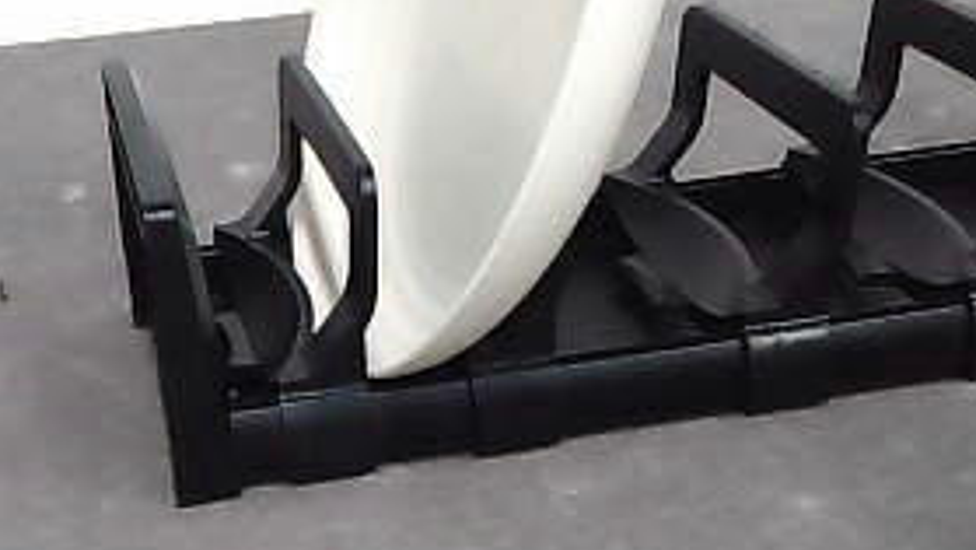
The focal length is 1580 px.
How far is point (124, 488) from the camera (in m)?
0.405
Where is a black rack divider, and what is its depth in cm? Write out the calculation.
Position in the image: (816, 278)
Opposite edges: (742, 28), (783, 407)
Size in the image = √((783 - 742)² + (407 - 28)²) = 381 px
Real size ≈ 10.8 cm
Distance from the camera = focal length × real size / size in the image = 1580 × 10.8 / 381 = 44.8 cm
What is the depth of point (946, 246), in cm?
43.7
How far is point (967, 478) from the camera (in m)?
0.385
